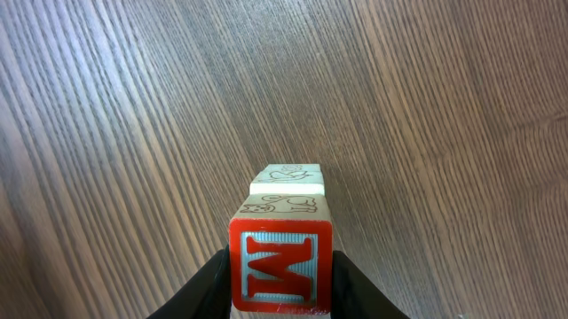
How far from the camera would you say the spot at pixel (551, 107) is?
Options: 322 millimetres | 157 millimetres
157 millimetres
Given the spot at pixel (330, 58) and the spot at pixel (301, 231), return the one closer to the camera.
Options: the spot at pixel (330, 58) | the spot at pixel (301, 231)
the spot at pixel (301, 231)
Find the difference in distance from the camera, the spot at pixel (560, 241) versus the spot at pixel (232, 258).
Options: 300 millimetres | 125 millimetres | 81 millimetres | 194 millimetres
81 millimetres
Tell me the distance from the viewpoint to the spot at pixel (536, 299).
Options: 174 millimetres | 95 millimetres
174 millimetres
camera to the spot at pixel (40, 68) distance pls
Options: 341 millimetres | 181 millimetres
181 millimetres
